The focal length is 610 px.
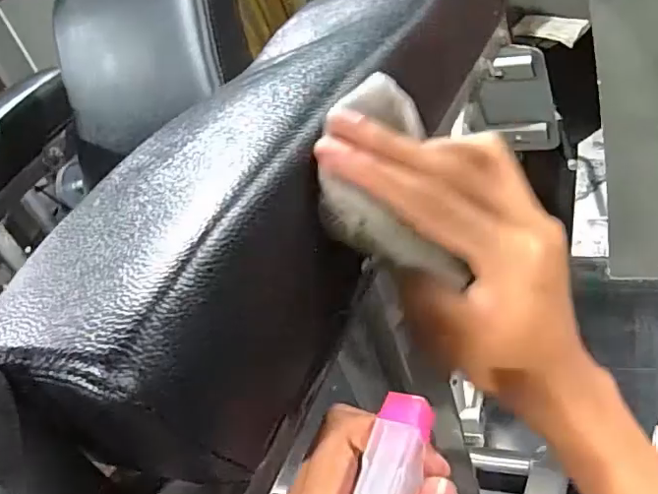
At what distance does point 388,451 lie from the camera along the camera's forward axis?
19.4cm

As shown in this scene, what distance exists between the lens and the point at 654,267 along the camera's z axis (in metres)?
1.762

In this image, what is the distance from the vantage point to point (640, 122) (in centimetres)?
144.5

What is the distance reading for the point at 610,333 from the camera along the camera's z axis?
1.855 meters

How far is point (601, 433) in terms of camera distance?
24.4cm

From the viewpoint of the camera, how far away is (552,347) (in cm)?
23.8

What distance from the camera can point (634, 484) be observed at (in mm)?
239

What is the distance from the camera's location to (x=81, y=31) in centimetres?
61.9

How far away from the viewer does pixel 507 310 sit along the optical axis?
9.06 inches
